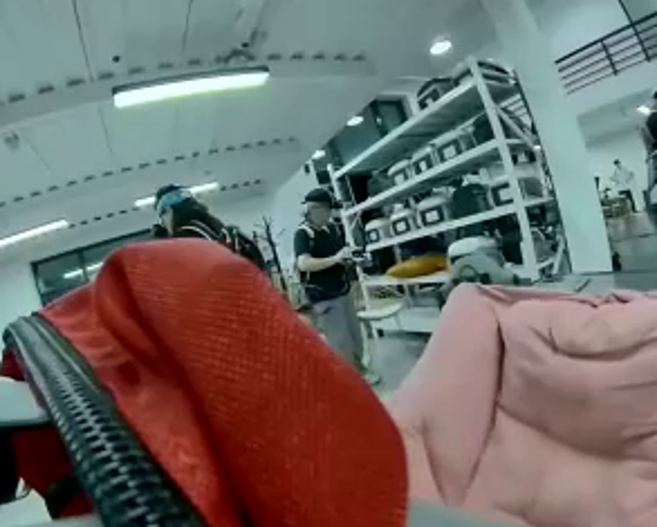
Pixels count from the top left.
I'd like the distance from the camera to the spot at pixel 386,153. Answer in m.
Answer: Maybe 3.31 m.
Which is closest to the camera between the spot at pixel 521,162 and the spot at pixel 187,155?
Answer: The spot at pixel 521,162 is in front.
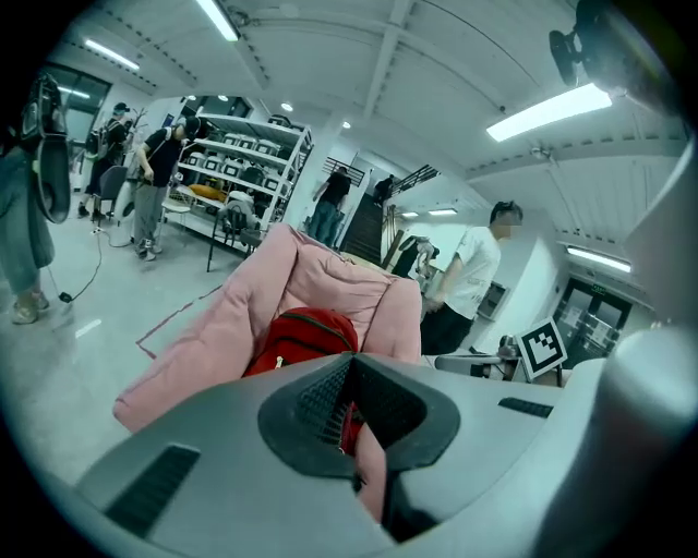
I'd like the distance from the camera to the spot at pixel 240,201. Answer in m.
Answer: Maybe 1.70 m.
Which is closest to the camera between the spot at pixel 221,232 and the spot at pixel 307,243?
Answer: The spot at pixel 307,243 is in front.
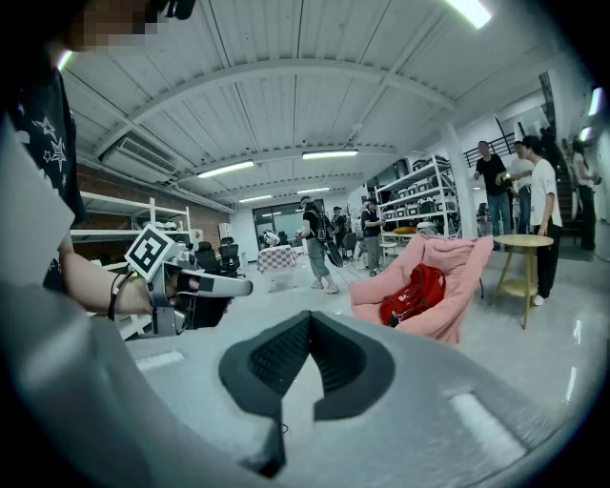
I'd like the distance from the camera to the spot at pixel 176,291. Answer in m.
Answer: Maybe 0.17 m.
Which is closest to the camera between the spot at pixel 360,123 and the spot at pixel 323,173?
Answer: The spot at pixel 360,123 is in front.
